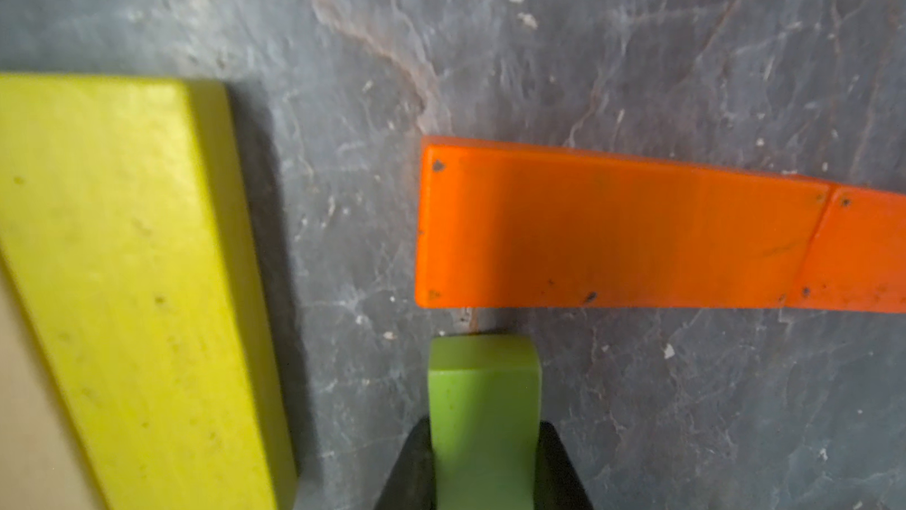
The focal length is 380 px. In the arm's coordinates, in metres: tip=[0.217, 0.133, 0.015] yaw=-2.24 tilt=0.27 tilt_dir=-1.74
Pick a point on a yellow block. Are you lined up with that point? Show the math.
Yellow block: at (104, 172)
Where the gripper would land: (487, 454)
Gap right in the image ≈ -0.060 m
Gap up in the image ≈ 0.069 m
Image right, in the arm's axes = (cos(yaw), sin(yaw)) = (cos(-2.24), sin(-2.24)) = (-0.620, -0.784)
Image up, in the arm's axes = (-sin(yaw), cos(yaw)) = (0.784, -0.620)
Move = gap right × image right + gap up × image up = -0.060 × (-0.620, -0.784) + 0.069 × (0.784, -0.620) = (0.091, 0.004) m
Goal = tip + move = (0.217, 0.133) + (0.091, 0.004) = (0.308, 0.137) m
Distance to move = √(0.091² + 0.004²) = 0.091 m
Lined up (within 0.02 m)? 0.091 ≥ 0.02, so no
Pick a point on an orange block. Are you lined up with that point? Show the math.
Orange block: at (544, 226)
Where the gripper would land: (487, 454)
Gap right in the image ≈ 0.009 m
Gap up in the image ≈ 0.058 m
Image right, in the arm's axes = (cos(yaw), sin(yaw)) = (cos(-2.24), sin(-2.24)) = (-0.620, -0.784)
Image up, in the arm's axes = (-sin(yaw), cos(yaw)) = (0.784, -0.620)
Move = gap right × image right + gap up × image up = 0.009 × (-0.620, -0.784) + 0.058 × (0.784, -0.620) = (0.040, -0.043) m
Goal = tip + move = (0.217, 0.133) + (0.040, -0.043) = (0.257, 0.090) m
Distance to move = √(0.040² + (-0.043)²) = 0.059 m
Lined up (within 0.02 m)? 0.059 ≥ 0.02, so no
